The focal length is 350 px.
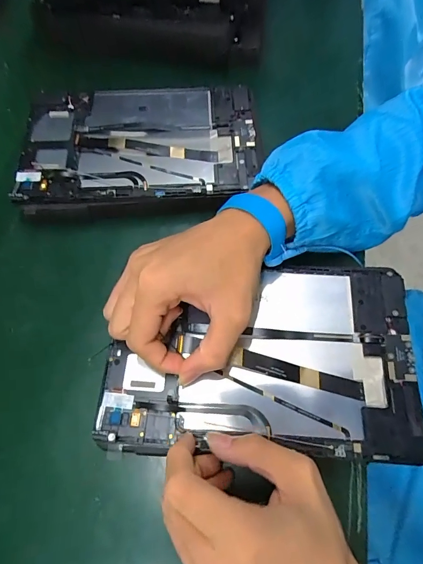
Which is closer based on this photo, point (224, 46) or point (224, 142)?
point (224, 142)

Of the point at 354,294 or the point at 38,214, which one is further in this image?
the point at 38,214

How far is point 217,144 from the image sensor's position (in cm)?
36.7

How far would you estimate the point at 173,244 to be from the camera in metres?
0.259

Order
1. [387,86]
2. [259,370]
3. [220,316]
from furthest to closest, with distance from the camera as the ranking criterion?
[387,86]
[259,370]
[220,316]

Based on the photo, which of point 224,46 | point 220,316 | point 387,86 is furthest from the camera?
point 387,86

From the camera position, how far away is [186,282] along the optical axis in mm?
240

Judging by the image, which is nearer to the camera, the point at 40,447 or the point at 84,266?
the point at 40,447

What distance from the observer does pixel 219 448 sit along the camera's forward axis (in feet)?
0.762

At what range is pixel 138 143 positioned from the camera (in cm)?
36.6

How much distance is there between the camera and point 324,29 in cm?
92.7

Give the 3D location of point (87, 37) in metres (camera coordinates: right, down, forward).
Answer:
(-0.150, -0.296, 0.432)

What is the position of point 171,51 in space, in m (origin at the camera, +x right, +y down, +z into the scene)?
(-0.049, -0.282, 0.435)

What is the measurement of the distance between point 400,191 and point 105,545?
14.72 inches

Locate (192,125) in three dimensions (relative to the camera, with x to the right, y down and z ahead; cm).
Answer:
(-2.0, -16.8, 37.9)

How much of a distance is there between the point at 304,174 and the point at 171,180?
0.440ft

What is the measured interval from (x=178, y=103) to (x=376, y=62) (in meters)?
0.562

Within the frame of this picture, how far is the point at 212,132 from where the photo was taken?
0.372 metres

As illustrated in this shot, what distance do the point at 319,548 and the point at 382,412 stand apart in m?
0.104

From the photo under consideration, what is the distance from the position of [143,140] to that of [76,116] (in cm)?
8.0

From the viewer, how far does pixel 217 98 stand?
39.2 cm

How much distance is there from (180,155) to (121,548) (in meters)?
0.349

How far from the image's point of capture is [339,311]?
1.308 feet
